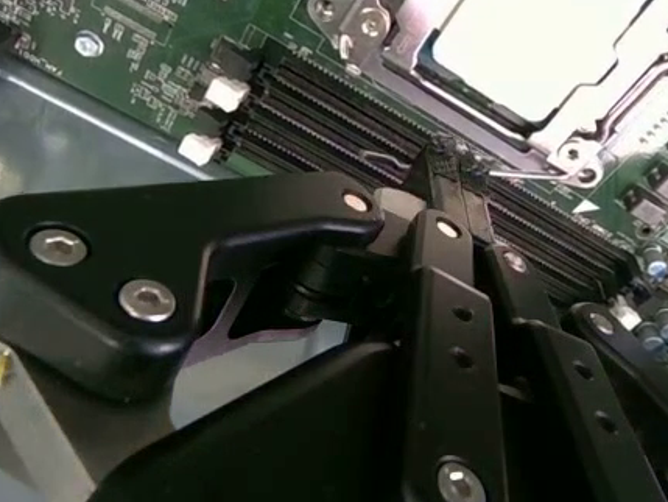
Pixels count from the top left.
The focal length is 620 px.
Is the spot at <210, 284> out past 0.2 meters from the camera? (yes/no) No
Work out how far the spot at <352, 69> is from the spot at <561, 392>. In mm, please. 115 millimeters
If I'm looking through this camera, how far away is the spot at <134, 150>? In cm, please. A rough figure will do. 19 centimeters
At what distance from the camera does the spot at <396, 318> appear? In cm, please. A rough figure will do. 10 centimeters
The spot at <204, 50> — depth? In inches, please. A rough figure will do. 7 inches
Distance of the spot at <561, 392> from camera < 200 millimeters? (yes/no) Yes
